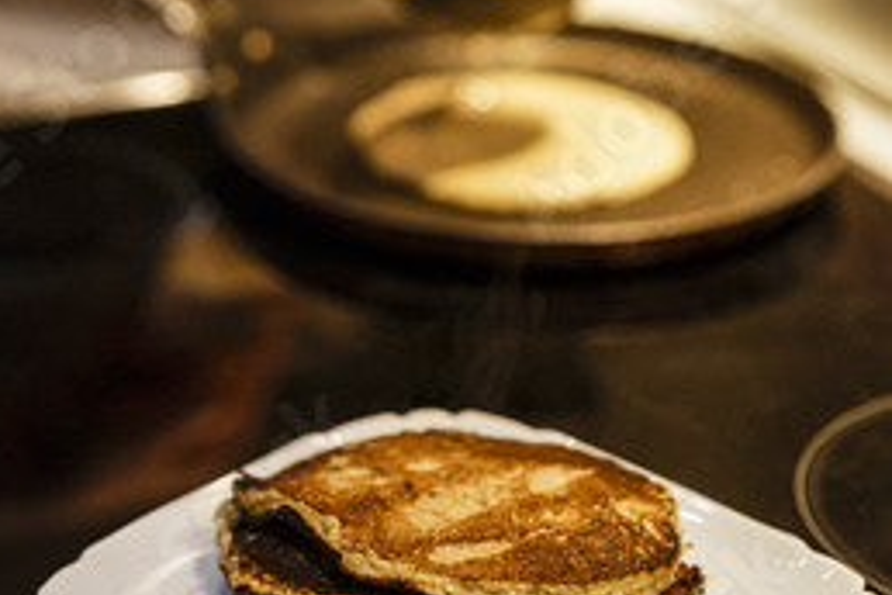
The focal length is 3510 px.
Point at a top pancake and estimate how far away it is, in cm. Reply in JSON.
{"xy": [482, 520], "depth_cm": 91.2}
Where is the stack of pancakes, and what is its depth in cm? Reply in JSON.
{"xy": [468, 569], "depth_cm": 88.6}
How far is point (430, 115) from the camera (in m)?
1.235
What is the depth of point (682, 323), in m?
1.100
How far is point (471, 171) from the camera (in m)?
1.183
